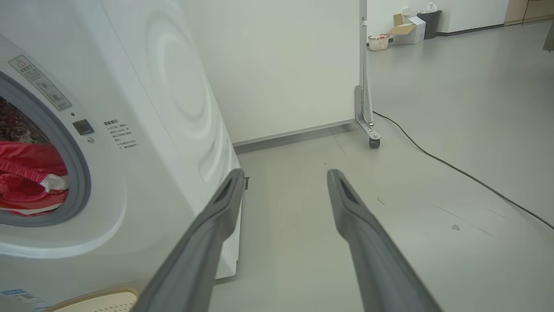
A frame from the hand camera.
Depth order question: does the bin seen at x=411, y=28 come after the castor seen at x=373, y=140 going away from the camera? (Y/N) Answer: Y
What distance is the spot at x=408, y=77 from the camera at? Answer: 1.541 m
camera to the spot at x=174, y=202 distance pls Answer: 0.379 m
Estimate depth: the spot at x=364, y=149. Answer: 0.920 m
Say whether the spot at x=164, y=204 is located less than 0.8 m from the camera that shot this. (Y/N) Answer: Y
